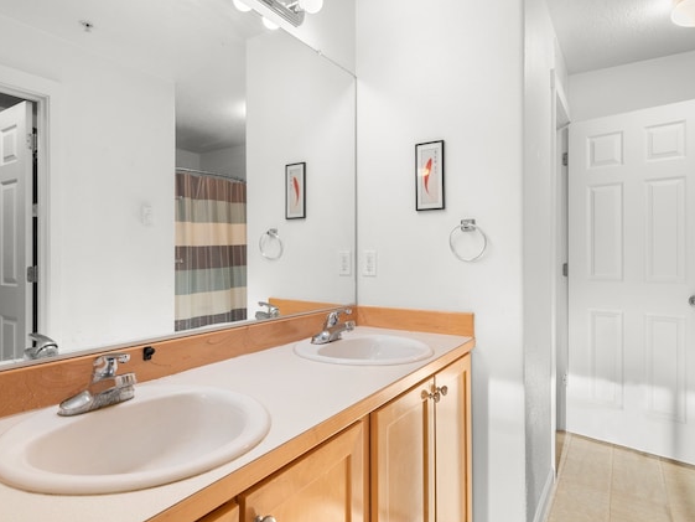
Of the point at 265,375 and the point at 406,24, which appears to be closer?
the point at 265,375

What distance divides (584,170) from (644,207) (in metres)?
0.40

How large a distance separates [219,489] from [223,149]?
1.07m

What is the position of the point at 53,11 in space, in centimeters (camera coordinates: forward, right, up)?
(96, -67, 57)

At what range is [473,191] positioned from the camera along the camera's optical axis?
170 centimetres

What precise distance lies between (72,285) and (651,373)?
9.71ft

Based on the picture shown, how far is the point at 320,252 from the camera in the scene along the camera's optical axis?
6.18ft

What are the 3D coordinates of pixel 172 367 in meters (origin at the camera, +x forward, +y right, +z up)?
(1.16, -0.47, -0.29)

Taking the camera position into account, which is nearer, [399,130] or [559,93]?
[399,130]

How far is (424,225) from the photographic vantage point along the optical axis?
1.81 metres

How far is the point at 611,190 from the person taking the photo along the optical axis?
271 cm

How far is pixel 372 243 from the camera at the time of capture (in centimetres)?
197

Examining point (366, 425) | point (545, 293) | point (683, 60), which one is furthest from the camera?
point (683, 60)

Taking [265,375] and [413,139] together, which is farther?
[413,139]

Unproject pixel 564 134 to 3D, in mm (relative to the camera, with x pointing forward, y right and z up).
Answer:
(2923, 1422, 831)

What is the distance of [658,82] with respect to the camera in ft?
9.02

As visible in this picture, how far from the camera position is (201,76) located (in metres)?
1.34

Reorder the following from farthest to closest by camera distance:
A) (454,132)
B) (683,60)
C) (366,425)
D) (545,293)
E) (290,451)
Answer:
(683,60)
(545,293)
(454,132)
(366,425)
(290,451)

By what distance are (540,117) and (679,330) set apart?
1544 mm

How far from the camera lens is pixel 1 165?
89cm

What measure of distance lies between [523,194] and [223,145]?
3.52 feet

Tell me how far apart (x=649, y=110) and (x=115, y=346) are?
2980 mm

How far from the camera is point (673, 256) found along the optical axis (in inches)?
99.7
